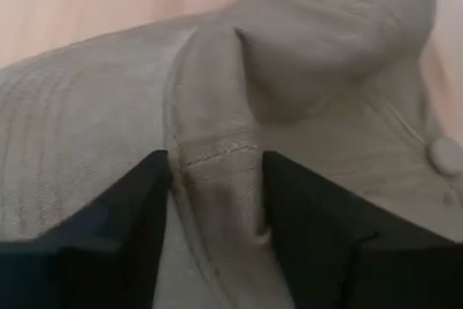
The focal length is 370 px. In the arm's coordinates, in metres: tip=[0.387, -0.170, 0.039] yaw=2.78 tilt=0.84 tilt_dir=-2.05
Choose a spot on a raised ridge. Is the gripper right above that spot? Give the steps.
Raised ridge: at (208, 154)
Spot straight below the gripper: (216, 170)
Error right in the image ≈ -0.005 m
Error up in the image ≈ -0.001 m
Image right, in the arm's axes = (cos(yaw), sin(yaw)) = (cos(2.78), sin(2.78)) = (-0.935, 0.354)
Image up, in the arm's axes = (-sin(yaw), cos(yaw)) = (-0.354, -0.935)
Move = error right × image right + error up × image up = -0.005 × (-0.935, 0.354) + (-0.001) × (-0.354, -0.935) = (0.005, -0.001) m
Goal = tip + move = (0.387, -0.170) + (0.005, -0.001) = (0.392, -0.171) m
Length of the move = √(0.005² + (-0.001)²) = 0.005 m
Lined up (within 0.02 m)? 0.005 < 0.02, so yes
